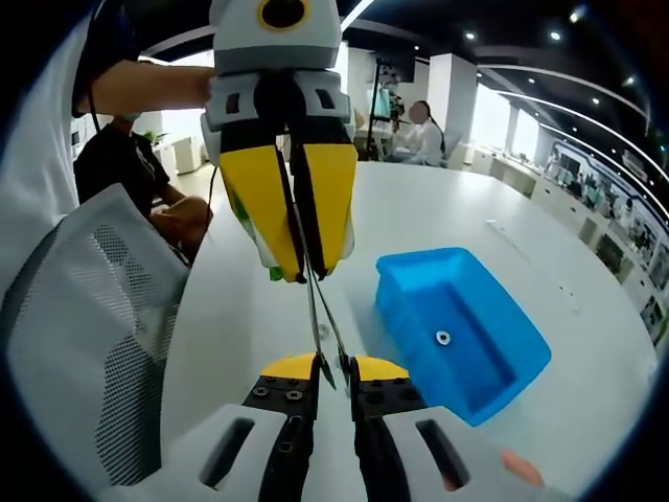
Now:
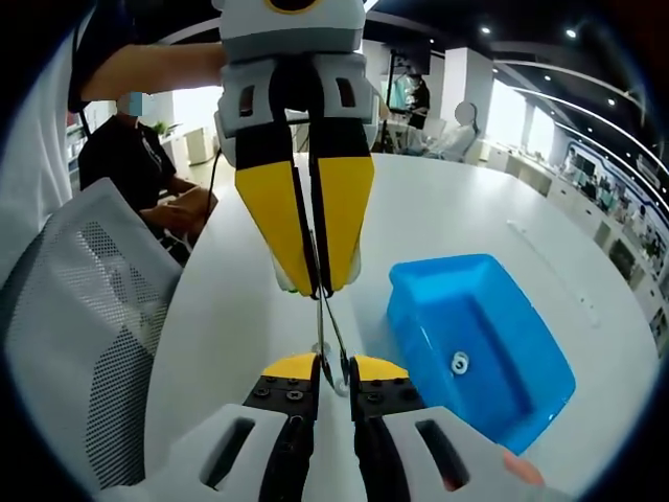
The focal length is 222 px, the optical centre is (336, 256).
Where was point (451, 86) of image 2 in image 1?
[435, 91]
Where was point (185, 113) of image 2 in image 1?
[173, 126]
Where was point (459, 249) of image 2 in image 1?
[439, 246]
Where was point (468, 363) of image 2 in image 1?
[451, 337]
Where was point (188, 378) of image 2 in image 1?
[203, 363]
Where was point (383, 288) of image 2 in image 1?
[371, 277]
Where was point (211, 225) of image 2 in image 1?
[212, 231]
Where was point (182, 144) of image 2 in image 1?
[170, 153]
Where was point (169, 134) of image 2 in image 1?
[158, 143]
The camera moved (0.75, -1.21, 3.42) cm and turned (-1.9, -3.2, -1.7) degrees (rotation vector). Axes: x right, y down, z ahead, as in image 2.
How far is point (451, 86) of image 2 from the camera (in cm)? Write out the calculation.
Same point in image 1: (435, 91)
Lens distortion: too large to triangulate
Depth by eye ≈ 269.7 cm
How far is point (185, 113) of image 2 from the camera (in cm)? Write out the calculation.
Same point in image 1: (173, 126)
Lens distortion: too large to triangulate
Depth by eye ≈ 273.2 cm
